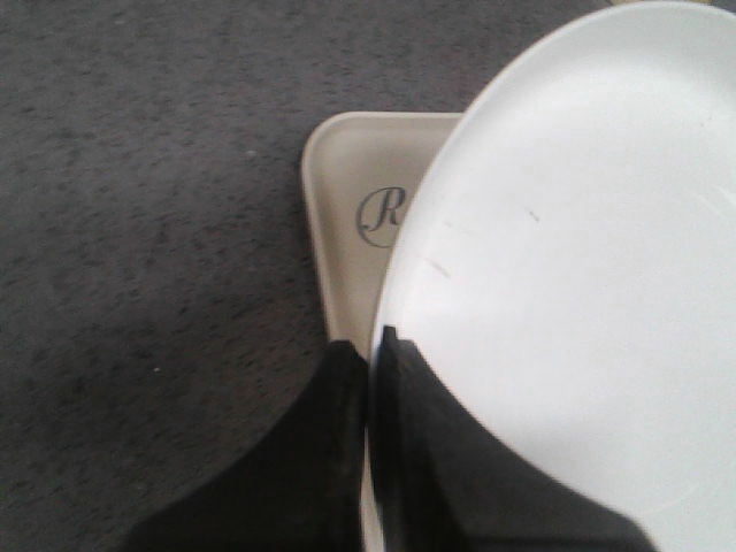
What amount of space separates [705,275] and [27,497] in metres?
0.238

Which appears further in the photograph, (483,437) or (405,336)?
(405,336)

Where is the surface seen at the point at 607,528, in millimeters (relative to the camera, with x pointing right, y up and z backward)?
(24, -29, -58)

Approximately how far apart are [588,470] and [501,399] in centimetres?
3.6

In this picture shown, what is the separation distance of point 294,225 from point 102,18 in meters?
0.129

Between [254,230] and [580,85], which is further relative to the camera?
[254,230]

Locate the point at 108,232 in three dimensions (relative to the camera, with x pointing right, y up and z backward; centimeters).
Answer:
(-10.7, 0.7, -23.4)

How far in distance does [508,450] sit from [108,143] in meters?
0.225

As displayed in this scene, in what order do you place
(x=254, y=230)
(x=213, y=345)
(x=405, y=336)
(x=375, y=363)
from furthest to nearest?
(x=254, y=230) > (x=213, y=345) > (x=405, y=336) > (x=375, y=363)

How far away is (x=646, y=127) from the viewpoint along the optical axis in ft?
0.558

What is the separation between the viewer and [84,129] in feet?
0.796

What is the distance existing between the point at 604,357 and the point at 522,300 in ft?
0.106

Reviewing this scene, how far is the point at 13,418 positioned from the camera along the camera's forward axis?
202 mm

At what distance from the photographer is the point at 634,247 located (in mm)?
168

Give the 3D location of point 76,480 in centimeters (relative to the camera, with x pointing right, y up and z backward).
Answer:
(-10.5, -8.2, -20.4)

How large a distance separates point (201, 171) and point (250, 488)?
21.1cm

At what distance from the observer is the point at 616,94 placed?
16.5 cm

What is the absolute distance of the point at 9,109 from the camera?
233 mm

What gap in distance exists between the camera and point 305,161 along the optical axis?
266 mm

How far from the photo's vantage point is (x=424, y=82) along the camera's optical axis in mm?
327

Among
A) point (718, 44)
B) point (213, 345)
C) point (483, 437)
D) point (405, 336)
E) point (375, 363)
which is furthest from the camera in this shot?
point (213, 345)

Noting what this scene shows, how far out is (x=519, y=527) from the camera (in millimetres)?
58
